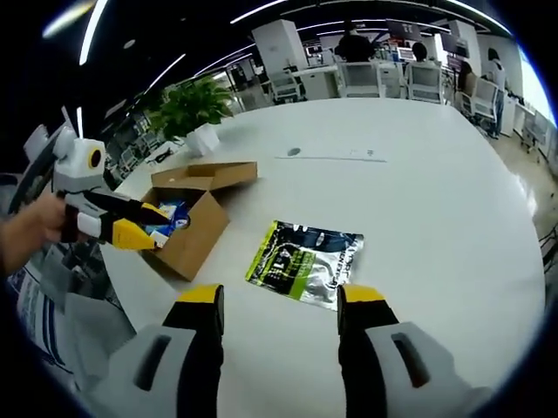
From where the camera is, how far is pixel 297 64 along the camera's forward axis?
13.027ft

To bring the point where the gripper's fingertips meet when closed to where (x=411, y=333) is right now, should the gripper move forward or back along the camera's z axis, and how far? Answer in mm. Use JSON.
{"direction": "back", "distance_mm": 83}

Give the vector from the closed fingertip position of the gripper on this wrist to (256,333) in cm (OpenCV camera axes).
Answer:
(-4.3, 12.0, 8.0)

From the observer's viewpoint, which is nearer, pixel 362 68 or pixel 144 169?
pixel 144 169

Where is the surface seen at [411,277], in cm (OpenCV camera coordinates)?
(18.3, 10.0, 19.3)

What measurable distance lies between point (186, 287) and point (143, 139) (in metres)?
6.232

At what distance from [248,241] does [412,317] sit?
0.975ft

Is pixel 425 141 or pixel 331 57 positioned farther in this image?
pixel 331 57

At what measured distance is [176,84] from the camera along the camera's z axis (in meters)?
4.473

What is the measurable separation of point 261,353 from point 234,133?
862mm

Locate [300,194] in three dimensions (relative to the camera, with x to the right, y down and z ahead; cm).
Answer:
(4.2, -2.3, 37.8)

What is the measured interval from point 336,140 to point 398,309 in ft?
1.509

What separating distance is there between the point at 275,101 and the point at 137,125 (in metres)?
4.973

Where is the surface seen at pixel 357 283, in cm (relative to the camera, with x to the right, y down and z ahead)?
(10.5, 10.6, 21.9)

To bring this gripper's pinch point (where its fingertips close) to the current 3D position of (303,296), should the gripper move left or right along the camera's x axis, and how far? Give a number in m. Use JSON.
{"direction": "right", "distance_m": 0.021}

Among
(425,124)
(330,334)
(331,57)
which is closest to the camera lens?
(330,334)

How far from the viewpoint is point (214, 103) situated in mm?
634

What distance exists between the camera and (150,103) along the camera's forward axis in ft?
14.353

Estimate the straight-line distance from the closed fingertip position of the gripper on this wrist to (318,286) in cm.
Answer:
12.7

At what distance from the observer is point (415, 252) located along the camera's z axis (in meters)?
0.214

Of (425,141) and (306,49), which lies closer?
(425,141)

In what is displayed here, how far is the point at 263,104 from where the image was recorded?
4161 mm

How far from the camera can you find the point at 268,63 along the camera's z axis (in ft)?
13.570

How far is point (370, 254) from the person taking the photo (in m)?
0.241

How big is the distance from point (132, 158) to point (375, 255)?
5924mm

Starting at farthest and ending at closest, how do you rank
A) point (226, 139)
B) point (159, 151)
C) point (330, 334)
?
point (159, 151) → point (226, 139) → point (330, 334)

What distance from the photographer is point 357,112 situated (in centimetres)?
61.9
